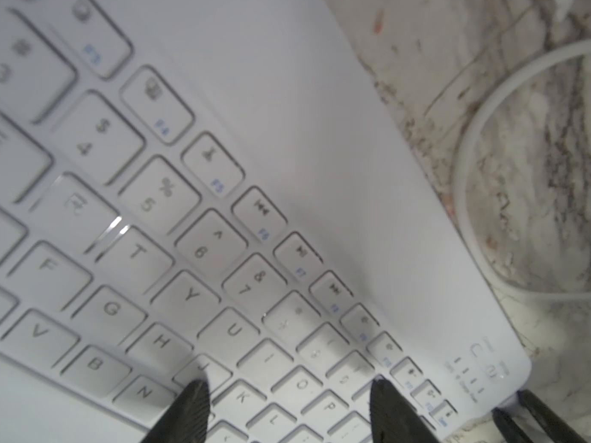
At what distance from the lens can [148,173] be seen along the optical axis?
0.065 metres

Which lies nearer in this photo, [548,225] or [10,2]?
[10,2]

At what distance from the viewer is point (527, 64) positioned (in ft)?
0.251

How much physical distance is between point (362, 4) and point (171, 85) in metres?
0.045

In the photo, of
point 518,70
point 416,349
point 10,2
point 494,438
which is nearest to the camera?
point 10,2

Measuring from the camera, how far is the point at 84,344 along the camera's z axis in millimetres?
75

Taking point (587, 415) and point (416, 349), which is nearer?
point (416, 349)

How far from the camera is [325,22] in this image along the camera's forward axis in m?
0.064

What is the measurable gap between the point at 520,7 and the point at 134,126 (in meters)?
0.093

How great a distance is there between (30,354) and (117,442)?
0.039 metres

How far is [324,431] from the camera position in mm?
105

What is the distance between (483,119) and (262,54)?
0.197ft

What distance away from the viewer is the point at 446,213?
8.7cm

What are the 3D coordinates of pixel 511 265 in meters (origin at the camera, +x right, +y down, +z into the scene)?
(0.072, 0.014, 0.099)

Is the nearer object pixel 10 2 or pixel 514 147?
pixel 10 2

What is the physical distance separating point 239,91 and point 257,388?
0.272 ft

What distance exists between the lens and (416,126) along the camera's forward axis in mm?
76

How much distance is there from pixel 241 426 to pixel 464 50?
0.123 meters

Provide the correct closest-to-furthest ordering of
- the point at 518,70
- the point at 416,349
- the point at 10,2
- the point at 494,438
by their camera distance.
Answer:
the point at 10,2
the point at 518,70
the point at 416,349
the point at 494,438

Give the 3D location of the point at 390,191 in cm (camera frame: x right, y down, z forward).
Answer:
(2.6, -0.8, 8.0)

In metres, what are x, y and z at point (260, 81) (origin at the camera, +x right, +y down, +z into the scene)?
(-0.008, -0.029, 0.065)

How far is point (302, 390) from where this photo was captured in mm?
96

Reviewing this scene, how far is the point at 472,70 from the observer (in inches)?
2.92
